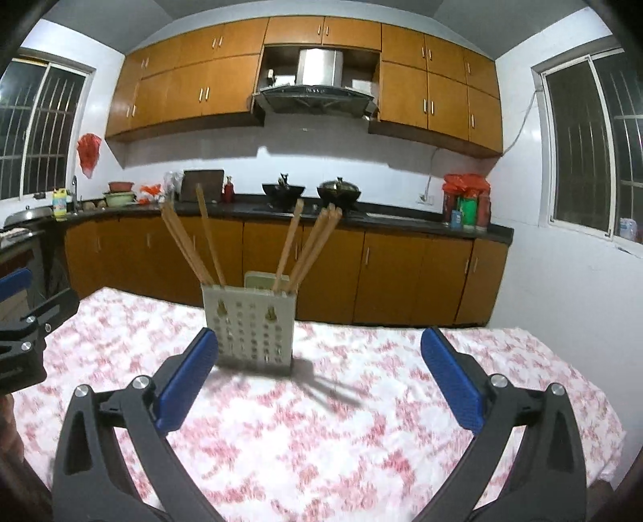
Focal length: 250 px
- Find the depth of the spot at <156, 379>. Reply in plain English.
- About 0.07 metres.
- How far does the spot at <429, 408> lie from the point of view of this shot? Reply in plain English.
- The camera is 0.29 metres from the spot at <429, 408>.
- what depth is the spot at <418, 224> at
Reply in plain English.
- Around 1.64 metres.
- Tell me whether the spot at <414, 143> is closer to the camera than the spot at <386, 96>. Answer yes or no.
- no
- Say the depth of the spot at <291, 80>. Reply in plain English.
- 1.74 metres, roughly.
